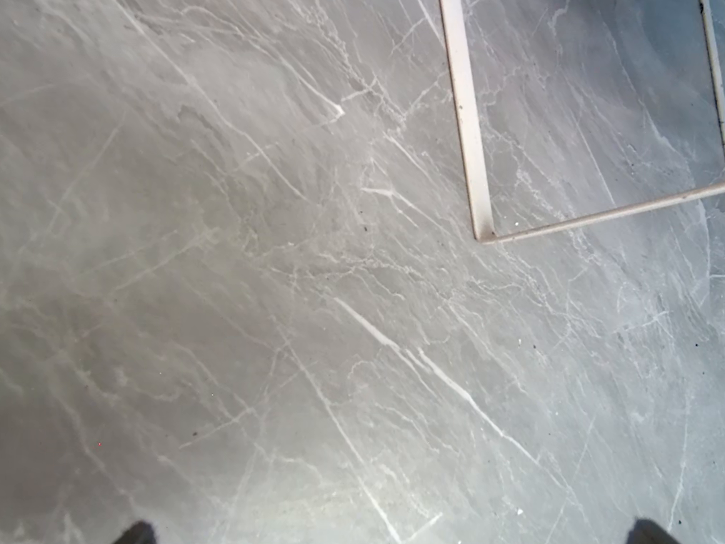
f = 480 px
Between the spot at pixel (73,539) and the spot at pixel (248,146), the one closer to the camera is the spot at pixel (73,539).
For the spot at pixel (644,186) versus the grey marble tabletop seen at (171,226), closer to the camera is the grey marble tabletop seen at (171,226).
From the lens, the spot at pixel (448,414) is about 8 in away.
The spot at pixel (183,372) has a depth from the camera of 6 in.
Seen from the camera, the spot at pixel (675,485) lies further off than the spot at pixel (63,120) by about 5 in.
